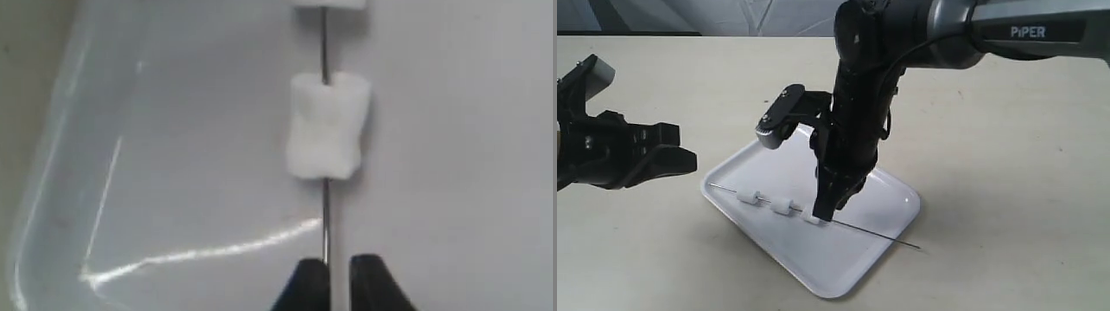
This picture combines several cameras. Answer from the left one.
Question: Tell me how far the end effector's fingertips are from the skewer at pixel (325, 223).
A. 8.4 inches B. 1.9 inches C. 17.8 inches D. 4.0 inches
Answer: B

